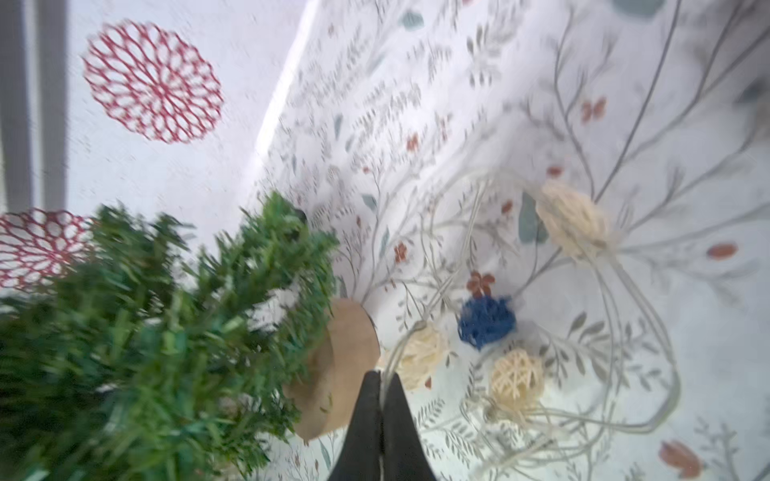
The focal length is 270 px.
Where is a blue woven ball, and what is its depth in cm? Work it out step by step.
Pixel: (487, 319)
Edges: (458, 329), (513, 313)
Size in the image = sqrt((513 - 458)^2 + (329 - 313)^2) = 57 px
True size: about 3.6 cm
Distance = focal length * true size / size in the image = 270 * 3.6 / 57 = 17.1 cm
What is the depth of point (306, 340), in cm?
19.0
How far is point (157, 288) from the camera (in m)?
0.15
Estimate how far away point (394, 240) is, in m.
0.24
